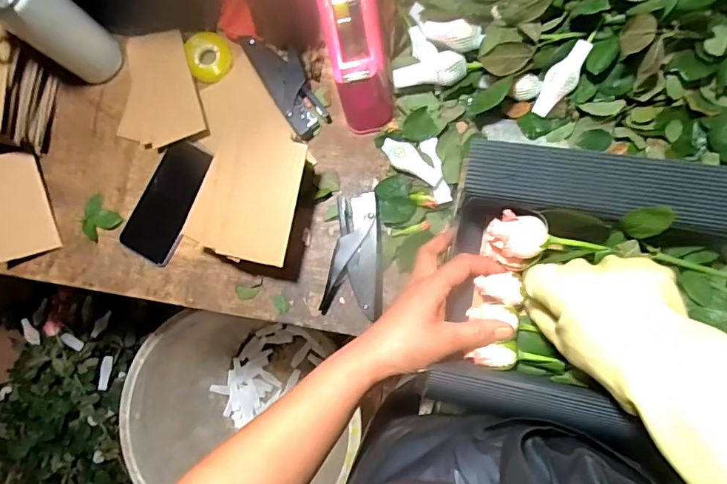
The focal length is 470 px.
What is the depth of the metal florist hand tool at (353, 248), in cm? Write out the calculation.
Edges: (374, 191), (357, 302)
Real size across the line of sight ≈ 13.7 cm
Size in the image = √((374 - 357)² + (302 - 191)²) = 112 px
Depth = focal length · real size / size in the image = 470 · 13.7 / 112 = 57.5 cm
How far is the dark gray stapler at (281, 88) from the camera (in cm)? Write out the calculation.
Edges: (247, 37), (309, 140)
Real size across the line of sight ≈ 15.2 cm
Size in the image = √((309 - 247)² + (140 - 37)²) = 120 px
Depth = focal length · real size / size in the image = 470 · 15.2 / 120 = 59.5 cm
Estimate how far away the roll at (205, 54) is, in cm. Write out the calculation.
Edges: (208, 31), (208, 84)
Real size across the line of sight ≈ 6.9 cm
Size in the image = 84 - 31 = 53 px
Depth = focal length · real size / size in the image = 470 · 6.9 / 53 = 61.2 cm
